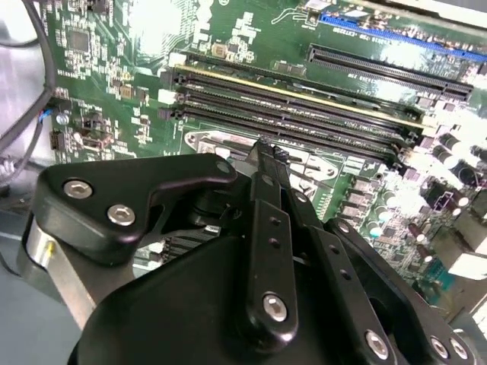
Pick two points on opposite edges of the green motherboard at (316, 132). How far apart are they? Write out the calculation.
Physical span ~ 26.7 cm
Opposite edges: (57, 73), (477, 169)
Apparent span = sqrt((477 - 57)**2 + (169 - 73)**2) = 431 px
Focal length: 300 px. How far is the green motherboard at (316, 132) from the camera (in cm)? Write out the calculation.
Depth = focal length * physical span / apparent span = 300 * 26.7 / 431 = 18.6 cm
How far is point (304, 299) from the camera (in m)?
0.08
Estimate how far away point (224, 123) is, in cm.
18.6
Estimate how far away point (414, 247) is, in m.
0.22
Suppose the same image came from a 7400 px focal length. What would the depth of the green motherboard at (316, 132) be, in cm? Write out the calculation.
Depth = focal length * physical span / apparent span = 7400 * 26.7 / 431 = 458.4 cm
